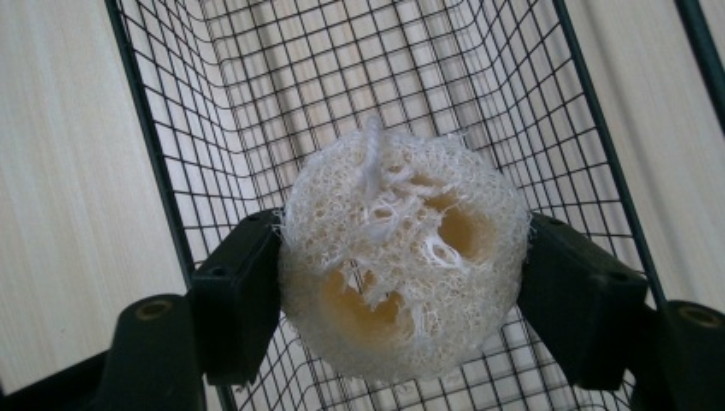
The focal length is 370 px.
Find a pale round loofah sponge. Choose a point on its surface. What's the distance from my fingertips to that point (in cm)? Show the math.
Where the fingertips would meet: at (391, 227), depth: about 11.2 cm
Pale round loofah sponge: at (406, 223), depth: about 7.3 cm
Ahead = object depth - fingertip depth = 7.3 - 11.2 = -3.9 cm
Right of the fingertips: about 0.0 cm
Down from the fingertips: about -0.3 cm
Total distance = sqrt(ahead^2 + right^2 + down^2) = sqrt((-3.9)^2 + 0.0^2 + (-0.3)^2) = 3.9 cm
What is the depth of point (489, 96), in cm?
19.8
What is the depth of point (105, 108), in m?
0.211
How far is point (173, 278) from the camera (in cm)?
20.7
